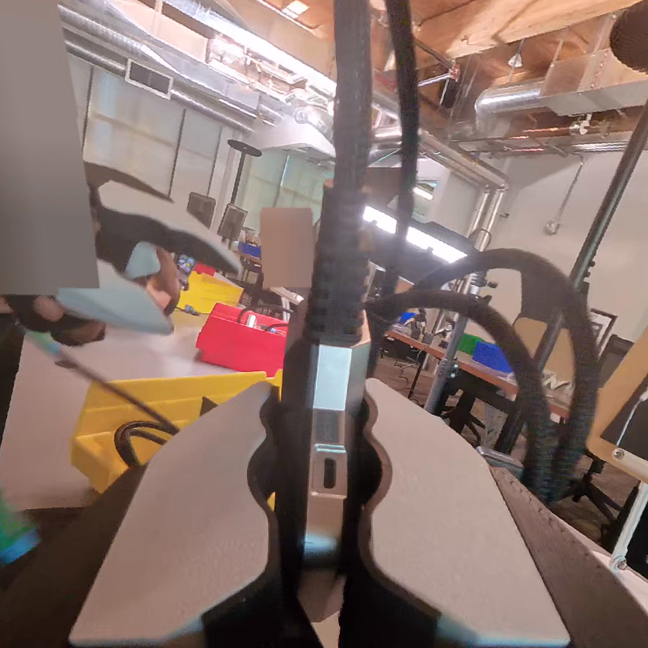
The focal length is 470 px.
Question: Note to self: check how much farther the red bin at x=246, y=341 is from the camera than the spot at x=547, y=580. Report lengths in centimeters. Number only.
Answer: 92.3

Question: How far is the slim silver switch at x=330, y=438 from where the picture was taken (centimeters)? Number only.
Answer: 10.0

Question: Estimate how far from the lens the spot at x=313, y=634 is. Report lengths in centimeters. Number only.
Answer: 9.4

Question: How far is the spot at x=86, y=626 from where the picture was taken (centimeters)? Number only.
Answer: 5.7

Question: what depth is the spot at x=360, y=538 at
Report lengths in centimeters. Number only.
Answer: 7.3

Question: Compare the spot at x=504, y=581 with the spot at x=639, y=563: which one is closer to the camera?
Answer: spot at x=504, y=581

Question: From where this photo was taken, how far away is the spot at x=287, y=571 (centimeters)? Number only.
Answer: 9.6

